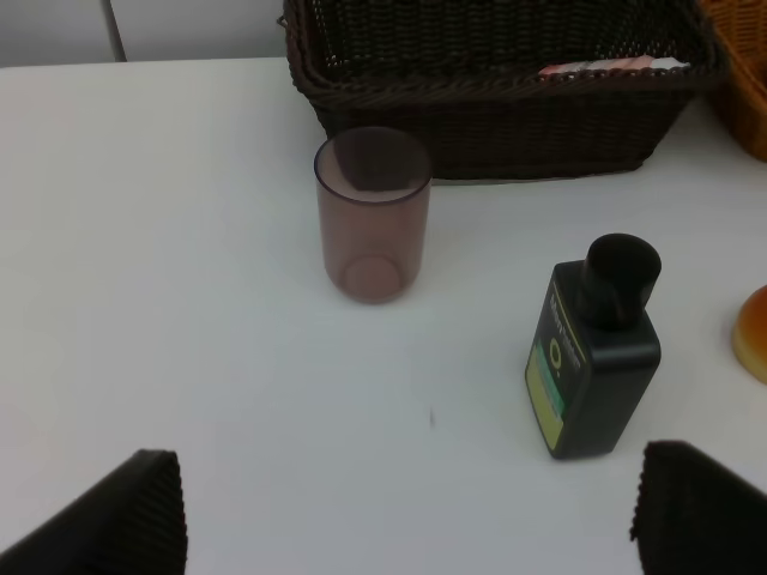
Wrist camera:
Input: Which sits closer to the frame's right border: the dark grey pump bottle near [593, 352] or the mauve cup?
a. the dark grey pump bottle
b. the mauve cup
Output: a
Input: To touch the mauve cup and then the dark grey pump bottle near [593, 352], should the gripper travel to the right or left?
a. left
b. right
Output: b
